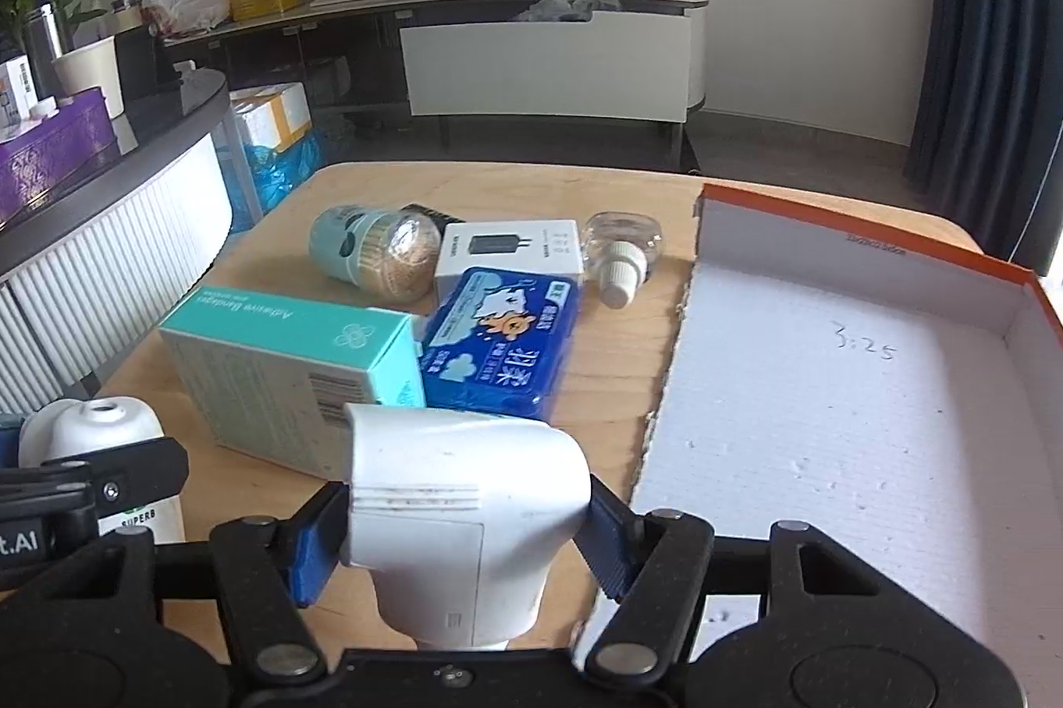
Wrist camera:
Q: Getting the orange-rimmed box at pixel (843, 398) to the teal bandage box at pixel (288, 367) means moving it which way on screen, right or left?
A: left
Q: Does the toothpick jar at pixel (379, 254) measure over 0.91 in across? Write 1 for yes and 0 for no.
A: 1
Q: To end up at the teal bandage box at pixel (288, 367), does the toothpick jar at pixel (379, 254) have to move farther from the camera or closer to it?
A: closer
